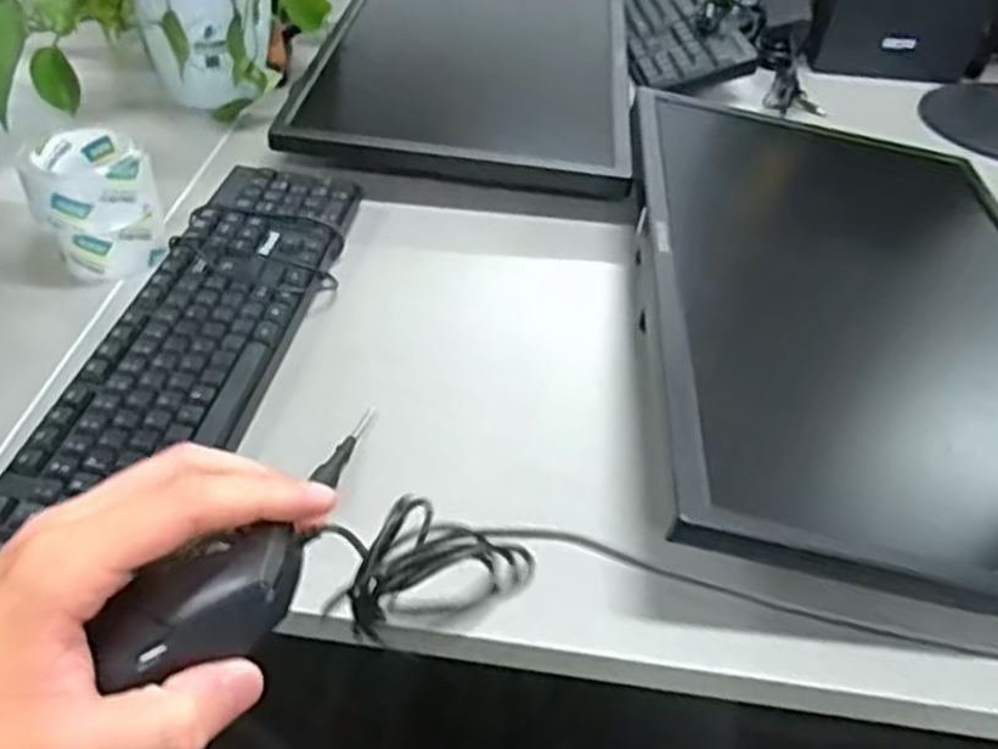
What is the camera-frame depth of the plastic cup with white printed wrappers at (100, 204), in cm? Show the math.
Opposite edges: (75, 128), (112, 281)
Real size across the line of sight ≈ 13.2 cm
Size in the image = √((112 − 75)² + (281 − 128)²) = 157 px
Focal length ≈ 870 px
Depth = focal length × real size / size in the image = 870 × 13.2 / 157 = 73.1 cm
